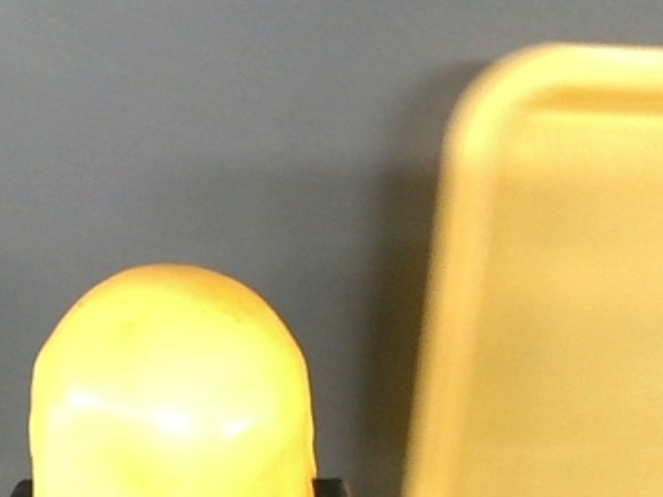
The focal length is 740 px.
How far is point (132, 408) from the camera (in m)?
0.130
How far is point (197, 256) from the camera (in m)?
0.298
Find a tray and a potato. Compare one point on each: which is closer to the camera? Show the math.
Tray: at (646, 377), depth ~ 31.3 cm
Potato: at (168, 393), depth ~ 13.1 cm
Comparison: 13.1 < 31.3
Answer: potato
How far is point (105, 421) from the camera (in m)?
0.131
